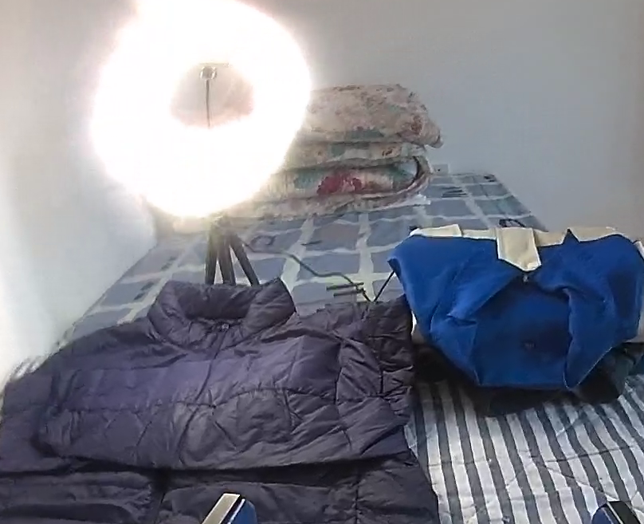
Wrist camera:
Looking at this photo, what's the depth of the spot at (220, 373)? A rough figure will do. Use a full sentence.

In this image, the depth of the spot at (220, 373) is roughly 61 cm.

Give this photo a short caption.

Clothes laid out on a bed

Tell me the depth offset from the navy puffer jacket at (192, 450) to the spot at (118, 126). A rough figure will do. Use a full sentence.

Relative to the navy puffer jacket at (192, 450), the spot at (118, 126) is further back by 17 cm.

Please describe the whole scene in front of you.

A dark quilted jacket is spread out on the left of a bed, and a bright blue garment with a cream-coloured part lies on the right over striped fabric. Behind them, a glowing ring light stands on a tripod near a pile of folded floral bedding. The walls around the bed are pale and plain.

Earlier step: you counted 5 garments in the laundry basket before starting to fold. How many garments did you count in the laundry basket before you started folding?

I counted 5 garments in the laundry basket.

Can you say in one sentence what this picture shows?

A dark puffer jacket and a blue garment lie on a bed, with a bright ring light and a stack of floral bedding behind them.

